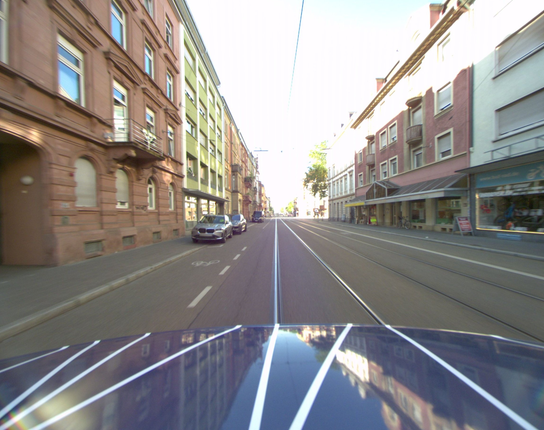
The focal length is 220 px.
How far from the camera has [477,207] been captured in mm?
11599

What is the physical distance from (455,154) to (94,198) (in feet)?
62.4

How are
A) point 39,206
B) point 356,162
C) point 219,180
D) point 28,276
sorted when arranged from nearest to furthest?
point 28,276 < point 39,206 < point 219,180 < point 356,162

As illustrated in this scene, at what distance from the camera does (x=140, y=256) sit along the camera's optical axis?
893cm

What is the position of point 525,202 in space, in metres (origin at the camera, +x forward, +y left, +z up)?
(11.44, -13.90, 0.69)

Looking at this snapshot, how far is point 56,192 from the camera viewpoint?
682cm

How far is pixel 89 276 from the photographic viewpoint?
243 inches

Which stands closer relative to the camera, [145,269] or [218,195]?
[145,269]

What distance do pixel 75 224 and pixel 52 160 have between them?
2.18 meters

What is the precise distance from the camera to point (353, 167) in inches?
1211

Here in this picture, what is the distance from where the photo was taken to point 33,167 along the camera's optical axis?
6.68m

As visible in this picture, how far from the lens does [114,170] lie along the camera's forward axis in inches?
357

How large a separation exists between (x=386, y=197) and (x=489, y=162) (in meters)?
8.04

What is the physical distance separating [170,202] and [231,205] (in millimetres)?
17700

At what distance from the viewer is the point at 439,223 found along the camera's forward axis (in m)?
14.9

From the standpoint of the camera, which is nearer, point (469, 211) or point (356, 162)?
point (469, 211)

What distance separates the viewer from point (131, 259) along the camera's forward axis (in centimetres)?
850

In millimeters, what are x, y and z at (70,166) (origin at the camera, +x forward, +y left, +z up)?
(7240, 6610, 1580)

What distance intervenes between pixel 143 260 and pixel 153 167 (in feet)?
17.2

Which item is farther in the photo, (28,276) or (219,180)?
(219,180)

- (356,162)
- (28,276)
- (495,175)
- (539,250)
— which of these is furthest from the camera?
(356,162)

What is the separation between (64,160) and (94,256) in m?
3.41

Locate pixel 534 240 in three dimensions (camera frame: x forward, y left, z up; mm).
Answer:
(9007, -11383, -1106)
